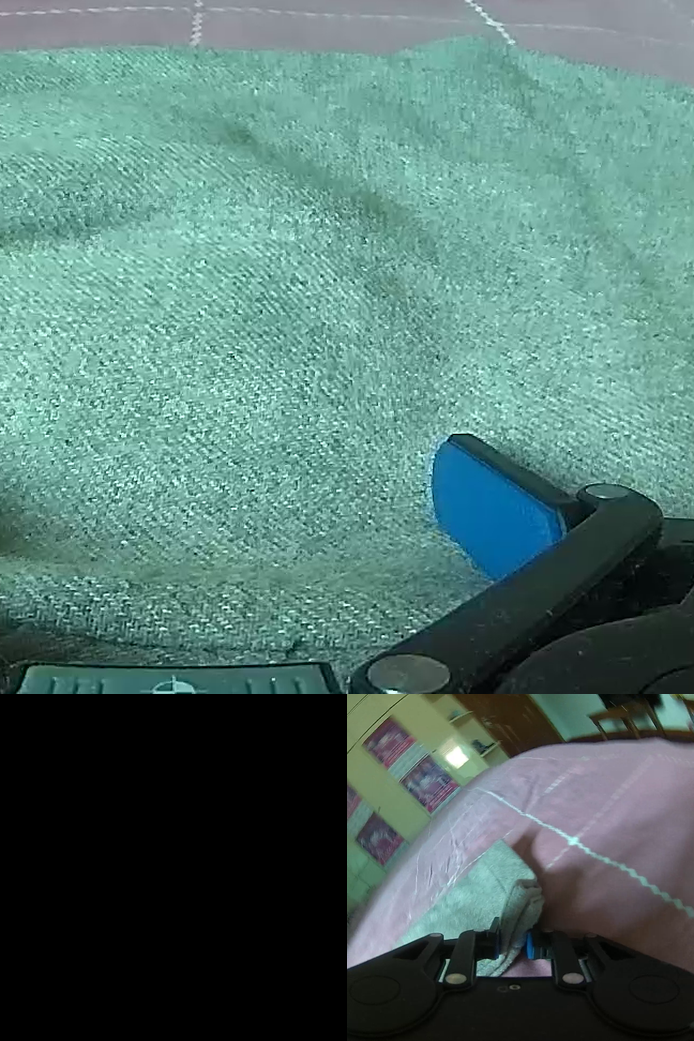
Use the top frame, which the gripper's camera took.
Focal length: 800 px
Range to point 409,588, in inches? 4.9 inches
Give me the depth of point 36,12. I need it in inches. 13.8 inches
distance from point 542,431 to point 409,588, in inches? 1.9 inches
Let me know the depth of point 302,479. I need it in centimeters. 14.2 centimeters
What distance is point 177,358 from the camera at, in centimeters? 16.0 centimeters
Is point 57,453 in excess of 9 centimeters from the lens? yes
